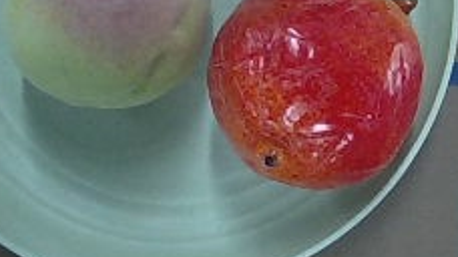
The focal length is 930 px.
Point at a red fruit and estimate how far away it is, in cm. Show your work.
Pixel: (318, 57)
Opposite edges: (211, 102), (419, 59)
Apparent size = √((419 − 211)² + (102 − 59)²) = 212 px
Physical size ≈ 7.3 cm
Depth = focal length × physical size / apparent size = 930 × 7.3 / 212 = 32.0 cm
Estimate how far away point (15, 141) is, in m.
0.382
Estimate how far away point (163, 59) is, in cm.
32.5
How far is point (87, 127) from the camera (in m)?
0.386
